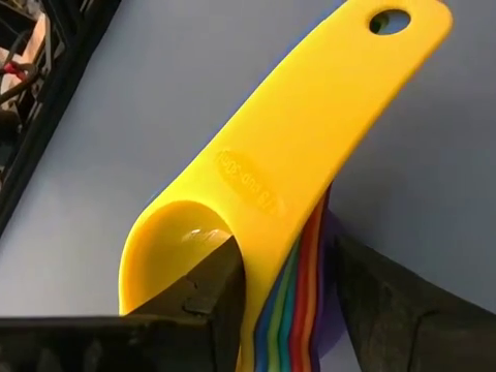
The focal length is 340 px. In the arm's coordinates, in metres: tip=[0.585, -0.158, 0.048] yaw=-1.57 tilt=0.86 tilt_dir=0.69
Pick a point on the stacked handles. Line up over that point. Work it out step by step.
Stacked handles: at (299, 271)
Going straight down, the gripper lands at: (292, 247)
Offset right in the image ≈ 0.006 m
Offset up in the image ≈ -0.008 m
Image right, in the arm's axes = (cos(yaw), sin(yaw)) = (cos(-1.57), sin(-1.57)) = (0.001, -1.000)
Image up, in the arm's axes = (-sin(yaw), cos(yaw)) = (1.000, 0.001)
Move = offset right × image right + offset up × image up = 0.006 × (0.001, -1.000) + (-0.008) × (1.000, 0.001) = (-0.008, -0.006) m
Goal = tip + move = (0.585, -0.158) + (-0.008, -0.006) = (0.577, -0.164) m
Length of the move = √((-0.008)² + (-0.006)²) = 0.010 m
Already lined up (within 0.02 m)? 0.010 < 0.02, so yes
